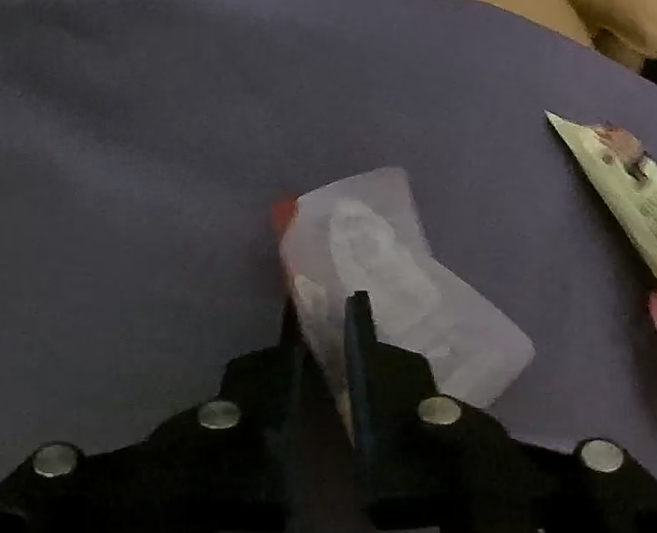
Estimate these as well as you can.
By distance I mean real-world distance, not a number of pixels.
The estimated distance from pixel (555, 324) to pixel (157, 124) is 140 mm.
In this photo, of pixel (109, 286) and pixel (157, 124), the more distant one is pixel (157, 124).
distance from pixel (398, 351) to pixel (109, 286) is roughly 70 mm
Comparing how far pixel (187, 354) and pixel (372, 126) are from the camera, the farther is pixel (372, 126).
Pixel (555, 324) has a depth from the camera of 161 mm.
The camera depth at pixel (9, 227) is 117 mm.
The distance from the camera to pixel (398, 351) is 102 mm.
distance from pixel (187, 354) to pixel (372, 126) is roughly 97 mm
